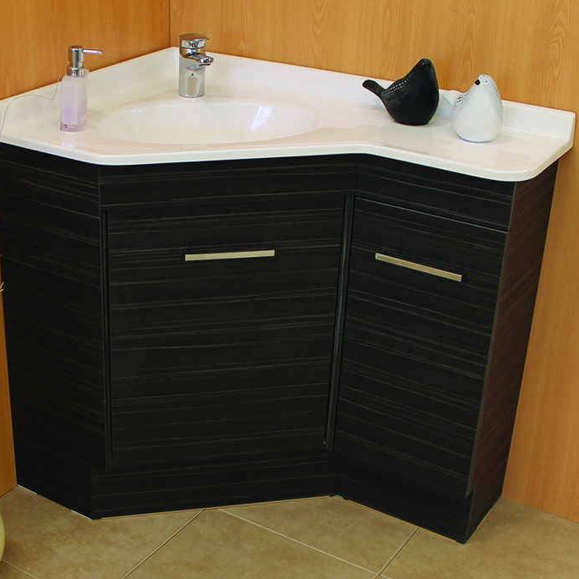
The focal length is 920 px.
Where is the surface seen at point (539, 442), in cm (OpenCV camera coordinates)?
(57, 35, 211)

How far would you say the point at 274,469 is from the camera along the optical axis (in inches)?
81.9

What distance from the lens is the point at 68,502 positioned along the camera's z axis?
6.74 feet

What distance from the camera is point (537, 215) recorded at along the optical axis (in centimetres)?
183

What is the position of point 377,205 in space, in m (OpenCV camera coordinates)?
(0.17, -0.16, 1.80)

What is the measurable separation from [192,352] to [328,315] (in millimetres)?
292

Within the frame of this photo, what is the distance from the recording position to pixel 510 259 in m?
1.75

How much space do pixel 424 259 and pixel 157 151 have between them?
0.55 metres

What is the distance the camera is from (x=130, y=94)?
2.05 m

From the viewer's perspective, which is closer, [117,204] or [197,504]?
[117,204]

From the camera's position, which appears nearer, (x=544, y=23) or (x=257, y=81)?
(x=544, y=23)

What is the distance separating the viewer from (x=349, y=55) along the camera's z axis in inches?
80.5

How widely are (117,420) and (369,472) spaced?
58 cm

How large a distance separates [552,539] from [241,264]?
3.09 feet

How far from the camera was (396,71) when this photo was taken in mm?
2012

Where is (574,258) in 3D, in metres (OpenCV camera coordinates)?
(0.59, -0.07, 1.92)

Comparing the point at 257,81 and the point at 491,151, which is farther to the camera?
the point at 257,81

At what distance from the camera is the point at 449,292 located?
1783 millimetres

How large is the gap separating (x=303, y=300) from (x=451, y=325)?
12.0 inches

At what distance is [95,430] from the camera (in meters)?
1.91

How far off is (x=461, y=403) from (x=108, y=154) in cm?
85
